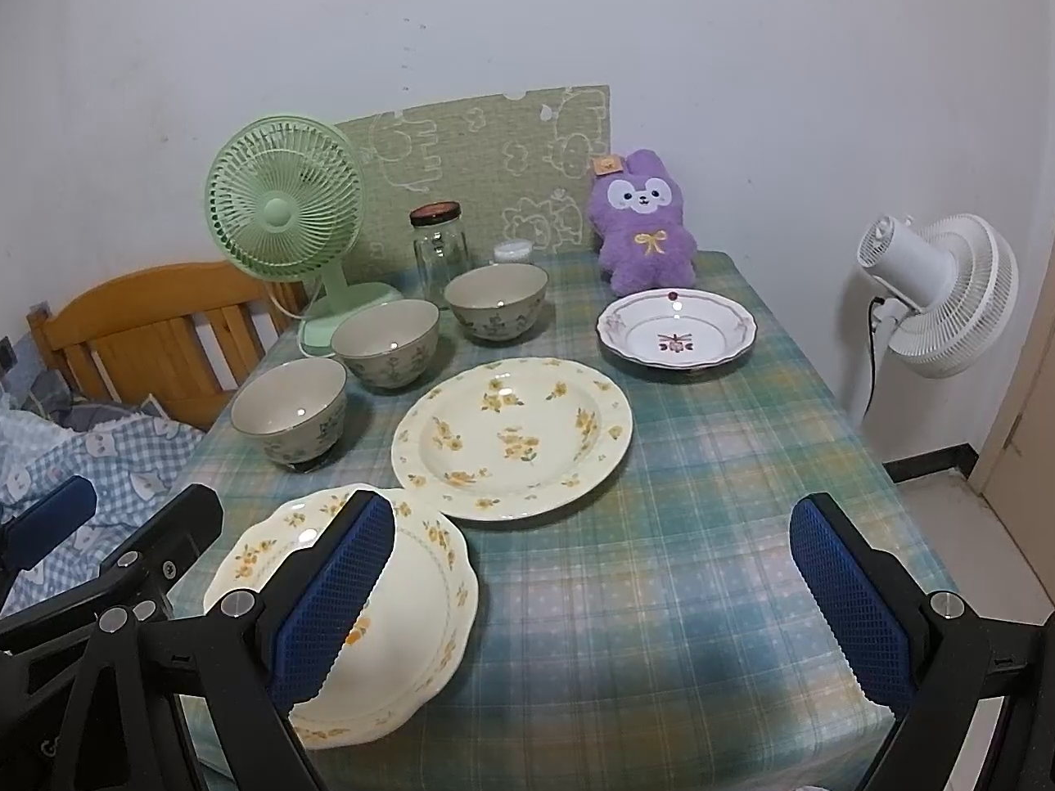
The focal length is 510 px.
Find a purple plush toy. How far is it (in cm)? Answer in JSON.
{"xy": [637, 206], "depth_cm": 66.5}
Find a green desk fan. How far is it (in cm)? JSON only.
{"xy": [282, 199], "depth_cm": 48.0}
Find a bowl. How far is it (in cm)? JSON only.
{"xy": [505, 309], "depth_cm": 53.7}
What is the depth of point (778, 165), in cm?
74.3
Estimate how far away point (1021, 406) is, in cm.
94.0
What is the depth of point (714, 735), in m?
0.217
